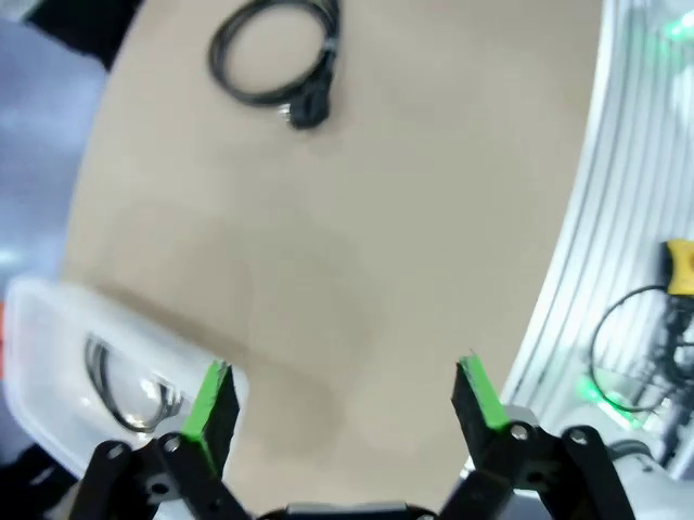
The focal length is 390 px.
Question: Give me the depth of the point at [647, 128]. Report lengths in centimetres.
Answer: 46.0

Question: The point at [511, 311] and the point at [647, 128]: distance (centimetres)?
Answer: 41.0

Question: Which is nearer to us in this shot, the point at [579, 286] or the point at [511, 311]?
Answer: point at [511, 311]

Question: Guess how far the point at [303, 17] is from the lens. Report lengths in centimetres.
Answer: 38.7

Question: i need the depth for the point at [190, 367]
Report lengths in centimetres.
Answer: 35.1

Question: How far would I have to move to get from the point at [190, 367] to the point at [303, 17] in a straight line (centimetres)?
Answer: 39.7

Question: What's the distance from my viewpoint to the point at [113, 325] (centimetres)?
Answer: 35.7

